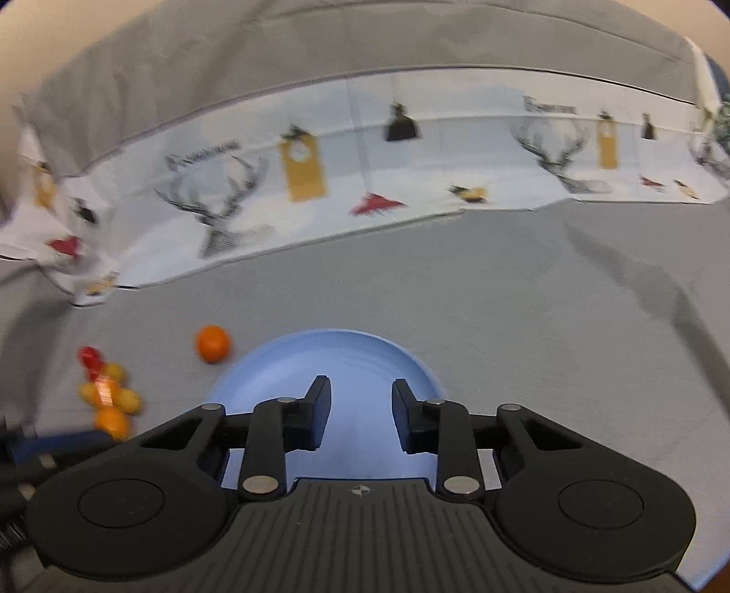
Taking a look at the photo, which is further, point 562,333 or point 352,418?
point 562,333

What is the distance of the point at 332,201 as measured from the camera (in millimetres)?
533

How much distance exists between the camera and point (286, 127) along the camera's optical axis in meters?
0.489

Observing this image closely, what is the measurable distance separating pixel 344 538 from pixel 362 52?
23.16 inches

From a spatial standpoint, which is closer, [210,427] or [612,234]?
[210,427]

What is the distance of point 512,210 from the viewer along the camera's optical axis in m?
0.463

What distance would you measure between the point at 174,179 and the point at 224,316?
0.300m

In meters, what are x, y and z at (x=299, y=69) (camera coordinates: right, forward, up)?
(-0.099, 0.439, 0.375)

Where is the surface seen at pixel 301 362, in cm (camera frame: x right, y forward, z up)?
(-5.7, 31.4, -5.2)

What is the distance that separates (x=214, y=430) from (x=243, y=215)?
518mm

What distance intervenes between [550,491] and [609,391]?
283 mm

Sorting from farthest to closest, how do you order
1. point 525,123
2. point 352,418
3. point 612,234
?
point 525,123 > point 612,234 > point 352,418

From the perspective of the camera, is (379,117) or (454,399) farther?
(379,117)

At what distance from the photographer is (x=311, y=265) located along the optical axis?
1.408ft

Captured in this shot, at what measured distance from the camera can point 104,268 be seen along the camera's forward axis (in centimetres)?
50.7

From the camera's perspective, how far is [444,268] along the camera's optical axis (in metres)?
0.395

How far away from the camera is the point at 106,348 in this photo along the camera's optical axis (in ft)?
1.179

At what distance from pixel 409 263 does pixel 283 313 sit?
6.27 inches

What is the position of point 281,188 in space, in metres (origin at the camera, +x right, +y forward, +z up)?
(-0.137, 0.540, 0.199)

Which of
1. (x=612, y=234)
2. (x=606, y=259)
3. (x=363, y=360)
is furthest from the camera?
(x=612, y=234)

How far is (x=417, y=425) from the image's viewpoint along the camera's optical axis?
9.8 cm

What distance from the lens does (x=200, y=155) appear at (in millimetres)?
484

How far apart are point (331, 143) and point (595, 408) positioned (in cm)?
51.7
